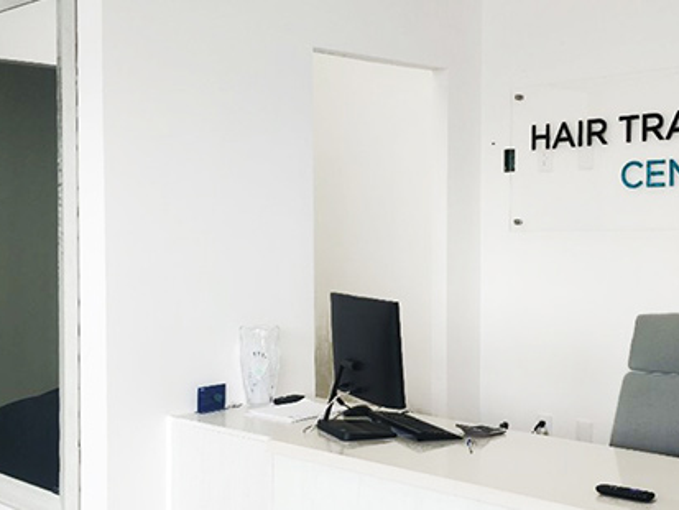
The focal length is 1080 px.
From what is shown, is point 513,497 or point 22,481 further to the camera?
point 22,481

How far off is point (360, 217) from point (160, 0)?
7.70 ft

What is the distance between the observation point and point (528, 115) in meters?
5.08

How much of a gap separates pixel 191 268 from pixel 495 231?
70.4 inches

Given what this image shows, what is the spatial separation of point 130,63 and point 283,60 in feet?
2.35

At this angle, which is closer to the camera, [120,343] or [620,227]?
[120,343]

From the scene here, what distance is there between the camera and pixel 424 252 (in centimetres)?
559

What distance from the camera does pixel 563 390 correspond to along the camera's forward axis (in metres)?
4.96

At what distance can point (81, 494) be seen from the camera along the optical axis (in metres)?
3.89

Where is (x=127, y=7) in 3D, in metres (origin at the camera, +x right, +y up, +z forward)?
(-0.74, 0.87, 3.84)

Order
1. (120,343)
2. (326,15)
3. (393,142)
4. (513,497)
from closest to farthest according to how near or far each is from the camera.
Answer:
(513,497) → (120,343) → (326,15) → (393,142)

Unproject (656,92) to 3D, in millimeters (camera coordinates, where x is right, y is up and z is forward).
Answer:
(1365, 697, 4579)

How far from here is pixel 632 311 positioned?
4.69 metres

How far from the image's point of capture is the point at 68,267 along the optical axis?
3.91 metres

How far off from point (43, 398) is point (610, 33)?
284 centimetres

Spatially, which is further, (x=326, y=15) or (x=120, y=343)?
(x=326, y=15)

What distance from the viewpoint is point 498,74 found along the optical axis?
522 centimetres

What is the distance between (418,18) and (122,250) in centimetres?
192

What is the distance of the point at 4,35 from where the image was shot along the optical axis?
418 centimetres

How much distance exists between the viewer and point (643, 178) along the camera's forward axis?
4617mm

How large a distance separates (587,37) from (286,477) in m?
2.54

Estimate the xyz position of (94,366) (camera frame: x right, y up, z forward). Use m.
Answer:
(-0.85, -0.39, 3.82)

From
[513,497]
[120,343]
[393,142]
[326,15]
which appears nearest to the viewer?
[513,497]
